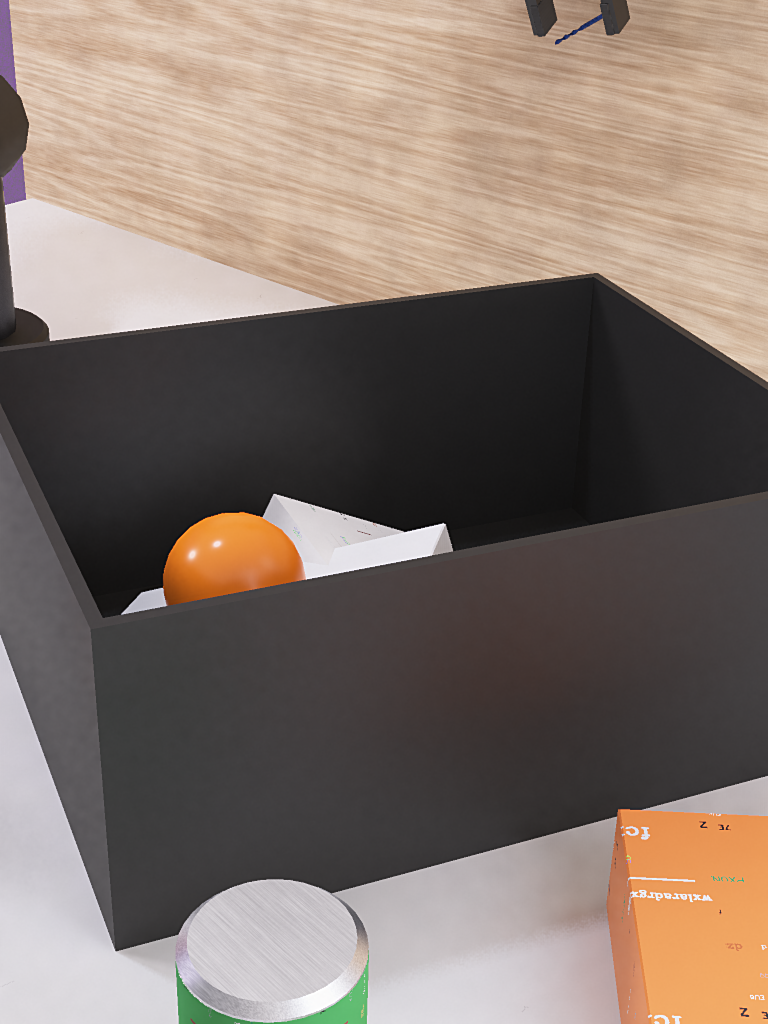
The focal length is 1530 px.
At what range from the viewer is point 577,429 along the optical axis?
102.7cm

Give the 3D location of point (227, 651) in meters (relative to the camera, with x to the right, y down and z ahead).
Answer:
(-0.064, 0.057, 0.631)

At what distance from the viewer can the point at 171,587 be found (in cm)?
72.9

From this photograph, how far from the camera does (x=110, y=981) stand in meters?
0.666

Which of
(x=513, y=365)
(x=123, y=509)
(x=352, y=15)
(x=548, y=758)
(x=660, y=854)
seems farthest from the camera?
(x=352, y=15)

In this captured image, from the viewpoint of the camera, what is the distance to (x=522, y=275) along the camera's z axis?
1.243 meters

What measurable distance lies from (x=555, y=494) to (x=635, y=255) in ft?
0.756

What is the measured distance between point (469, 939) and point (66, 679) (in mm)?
216

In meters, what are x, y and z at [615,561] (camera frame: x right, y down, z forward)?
(0.105, 0.022, 0.693)

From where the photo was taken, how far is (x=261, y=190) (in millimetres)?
1414

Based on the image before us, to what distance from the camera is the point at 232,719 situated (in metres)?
0.648

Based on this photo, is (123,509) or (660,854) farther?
(123,509)

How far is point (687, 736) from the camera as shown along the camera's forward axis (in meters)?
0.766

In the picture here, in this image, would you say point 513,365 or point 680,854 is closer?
point 680,854

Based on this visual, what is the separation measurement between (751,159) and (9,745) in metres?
0.642

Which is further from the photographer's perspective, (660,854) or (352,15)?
(352,15)

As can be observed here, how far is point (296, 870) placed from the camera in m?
0.702

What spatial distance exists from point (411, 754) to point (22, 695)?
261 millimetres

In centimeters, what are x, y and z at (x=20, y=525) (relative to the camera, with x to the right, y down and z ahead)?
(-17.6, 0.7, 74.1)

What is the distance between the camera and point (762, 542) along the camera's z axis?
725 millimetres

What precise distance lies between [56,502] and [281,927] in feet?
1.412

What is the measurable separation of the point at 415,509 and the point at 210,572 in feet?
1.004

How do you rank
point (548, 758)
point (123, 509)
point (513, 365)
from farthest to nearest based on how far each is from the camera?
1. point (513, 365)
2. point (123, 509)
3. point (548, 758)
